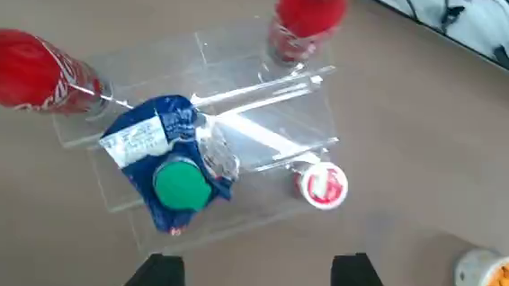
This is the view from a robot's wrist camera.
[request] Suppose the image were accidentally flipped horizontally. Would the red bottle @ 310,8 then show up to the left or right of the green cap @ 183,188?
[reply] left
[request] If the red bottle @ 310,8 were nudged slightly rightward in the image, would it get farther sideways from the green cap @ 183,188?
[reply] yes
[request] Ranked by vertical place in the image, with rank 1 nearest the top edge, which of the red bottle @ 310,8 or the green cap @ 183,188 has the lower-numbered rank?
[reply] the red bottle
